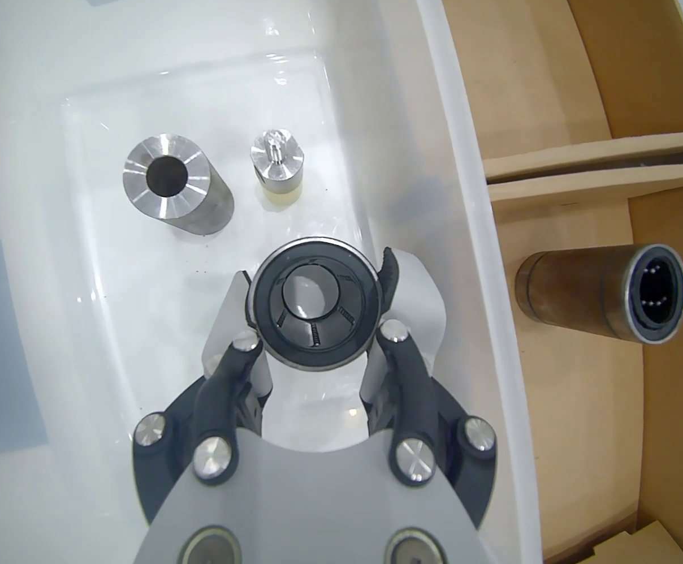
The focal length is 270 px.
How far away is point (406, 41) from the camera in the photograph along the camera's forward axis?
0.089 metres

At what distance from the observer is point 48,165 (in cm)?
14.1

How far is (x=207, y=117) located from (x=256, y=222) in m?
0.073

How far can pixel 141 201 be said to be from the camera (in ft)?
0.359

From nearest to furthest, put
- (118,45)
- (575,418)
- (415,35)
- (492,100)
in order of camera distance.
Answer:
1. (415,35)
2. (118,45)
3. (492,100)
4. (575,418)

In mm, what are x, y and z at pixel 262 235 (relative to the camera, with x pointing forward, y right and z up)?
(168, -51, 29)

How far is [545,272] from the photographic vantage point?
174mm

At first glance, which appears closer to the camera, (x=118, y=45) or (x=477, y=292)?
(x=477, y=292)

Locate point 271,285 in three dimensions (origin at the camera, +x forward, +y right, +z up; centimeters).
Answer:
(9.9, -2.6, -0.2)

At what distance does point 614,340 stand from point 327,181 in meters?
0.256

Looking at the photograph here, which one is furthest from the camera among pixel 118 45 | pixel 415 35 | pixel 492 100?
pixel 492 100

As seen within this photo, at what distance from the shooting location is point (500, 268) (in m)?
0.084

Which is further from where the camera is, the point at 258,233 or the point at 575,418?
the point at 575,418

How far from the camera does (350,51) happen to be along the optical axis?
5.49 inches

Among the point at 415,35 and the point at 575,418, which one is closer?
the point at 415,35

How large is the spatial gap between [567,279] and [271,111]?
20.7 cm

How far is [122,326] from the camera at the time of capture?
0.512 ft

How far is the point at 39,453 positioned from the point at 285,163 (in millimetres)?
234

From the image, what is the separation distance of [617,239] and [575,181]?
134 mm

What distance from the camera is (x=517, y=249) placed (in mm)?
196

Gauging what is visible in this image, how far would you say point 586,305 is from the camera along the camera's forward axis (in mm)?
146

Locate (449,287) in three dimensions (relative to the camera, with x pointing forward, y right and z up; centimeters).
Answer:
(9.8, 3.8, -0.2)

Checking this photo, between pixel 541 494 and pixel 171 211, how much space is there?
0.315 m
